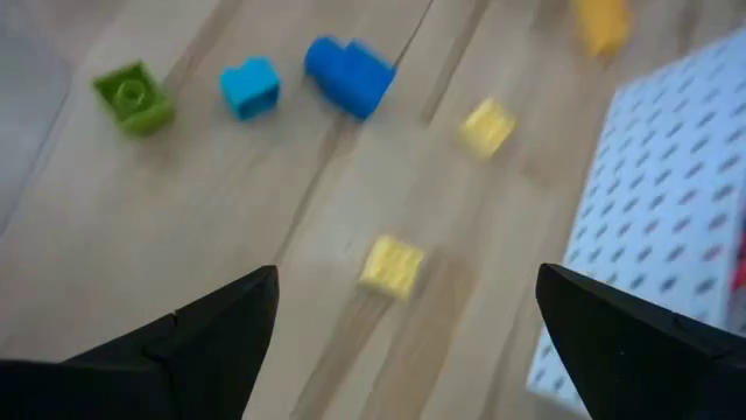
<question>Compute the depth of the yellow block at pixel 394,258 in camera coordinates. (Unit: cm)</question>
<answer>25.6 cm</answer>
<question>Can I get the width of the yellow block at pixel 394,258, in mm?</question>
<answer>35 mm</answer>
